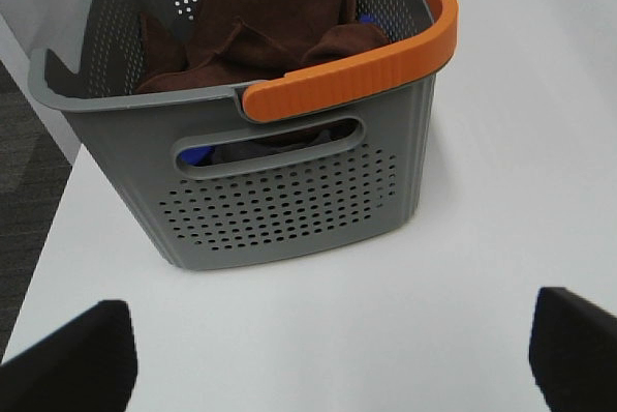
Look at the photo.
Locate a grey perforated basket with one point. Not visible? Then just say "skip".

[280, 207]

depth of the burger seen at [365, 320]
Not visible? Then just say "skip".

skip

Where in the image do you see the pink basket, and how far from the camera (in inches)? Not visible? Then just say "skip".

skip

